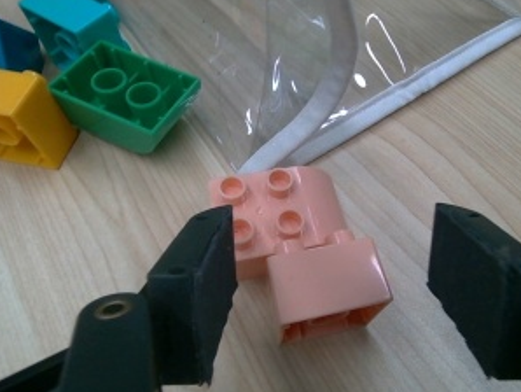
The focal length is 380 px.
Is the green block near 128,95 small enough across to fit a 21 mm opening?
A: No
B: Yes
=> A
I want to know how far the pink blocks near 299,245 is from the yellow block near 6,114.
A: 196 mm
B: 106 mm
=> B
